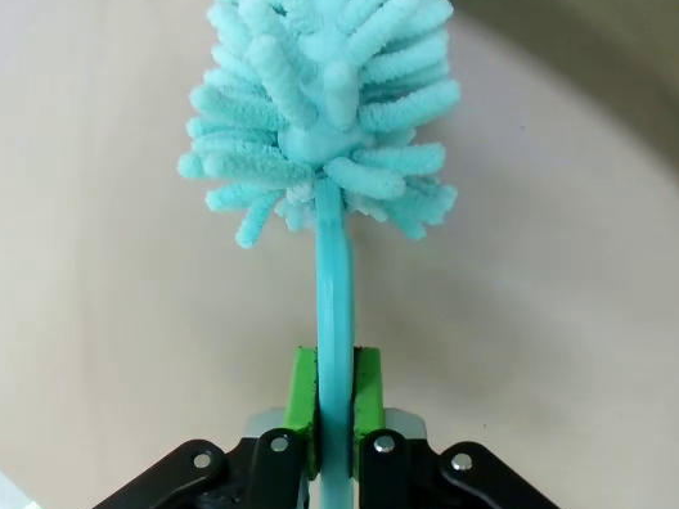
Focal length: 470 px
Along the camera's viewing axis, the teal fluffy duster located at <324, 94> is 99 mm out.
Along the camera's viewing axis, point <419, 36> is 102 mm out.
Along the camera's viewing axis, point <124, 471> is 247 mm out.
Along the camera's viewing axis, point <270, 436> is 99 mm out.
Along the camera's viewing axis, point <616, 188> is 191 mm out.
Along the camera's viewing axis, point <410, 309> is 212 mm out.
